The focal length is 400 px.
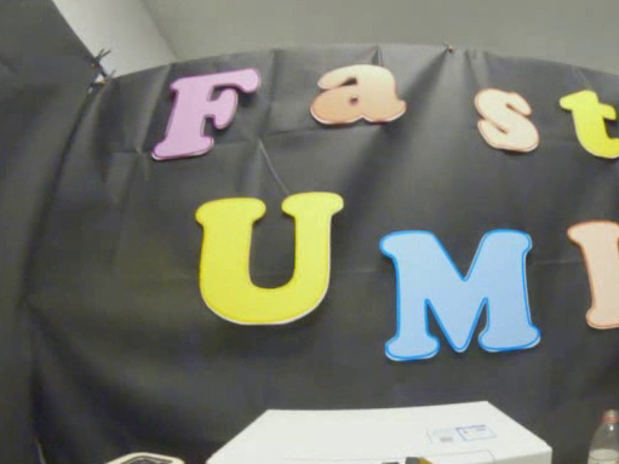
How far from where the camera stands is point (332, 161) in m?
0.943

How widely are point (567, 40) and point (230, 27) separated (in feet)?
7.298

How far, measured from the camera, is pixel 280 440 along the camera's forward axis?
1.546 ft

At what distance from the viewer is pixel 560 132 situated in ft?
3.102

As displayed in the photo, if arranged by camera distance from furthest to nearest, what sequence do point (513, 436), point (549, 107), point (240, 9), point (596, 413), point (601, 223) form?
point (240, 9) > point (549, 107) > point (601, 223) > point (596, 413) > point (513, 436)

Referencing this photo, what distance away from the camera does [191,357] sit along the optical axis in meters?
0.761

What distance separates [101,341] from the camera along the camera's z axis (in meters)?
0.777

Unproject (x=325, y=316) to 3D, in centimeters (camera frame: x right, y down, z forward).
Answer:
(3.0, 19.9, 78.8)

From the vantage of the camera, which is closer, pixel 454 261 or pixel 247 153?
pixel 454 261

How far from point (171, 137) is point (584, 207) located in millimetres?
1156

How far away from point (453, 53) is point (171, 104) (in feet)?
2.938

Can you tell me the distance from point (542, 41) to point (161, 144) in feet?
7.940

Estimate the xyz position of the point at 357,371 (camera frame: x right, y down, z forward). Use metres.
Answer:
(0.093, 0.325, 0.746)

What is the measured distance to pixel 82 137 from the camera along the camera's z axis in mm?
1031

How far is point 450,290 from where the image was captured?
2.583 ft

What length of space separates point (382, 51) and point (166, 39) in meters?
2.001

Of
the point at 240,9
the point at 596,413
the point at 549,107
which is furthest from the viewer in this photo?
the point at 240,9

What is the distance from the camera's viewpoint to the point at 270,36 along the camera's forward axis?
7.771 ft

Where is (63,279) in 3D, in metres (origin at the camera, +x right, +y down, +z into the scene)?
(-0.638, 0.103, 0.842)

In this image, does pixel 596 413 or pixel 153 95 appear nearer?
pixel 596 413

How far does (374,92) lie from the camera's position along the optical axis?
1.032 m

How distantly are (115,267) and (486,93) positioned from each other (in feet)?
3.699
